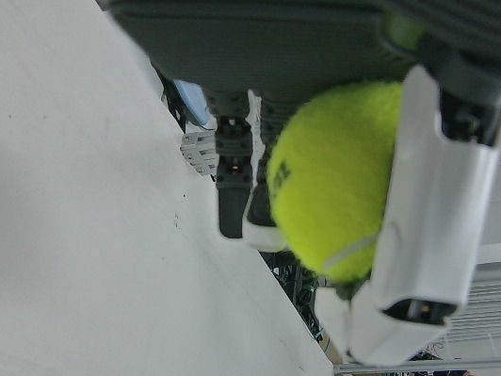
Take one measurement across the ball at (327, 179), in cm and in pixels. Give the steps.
Actual span ≈ 4.9 cm
Opposite edges: (314, 272), (341, 88)
Span in pixels = √((341 - 314)² + (272 - 88)²) = 186 px
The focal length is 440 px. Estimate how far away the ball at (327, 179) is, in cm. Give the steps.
Distance = focal length · actual span / span in pixels = 440 · 4.9 / 186 = 11.6 cm
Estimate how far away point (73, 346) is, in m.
0.384
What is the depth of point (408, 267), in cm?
9.2
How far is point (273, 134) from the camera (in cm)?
18.0
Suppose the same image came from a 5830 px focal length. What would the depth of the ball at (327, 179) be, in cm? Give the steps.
Distance = focal length · actual span / span in pixels = 5830 · 4.9 / 186 = 153.6 cm
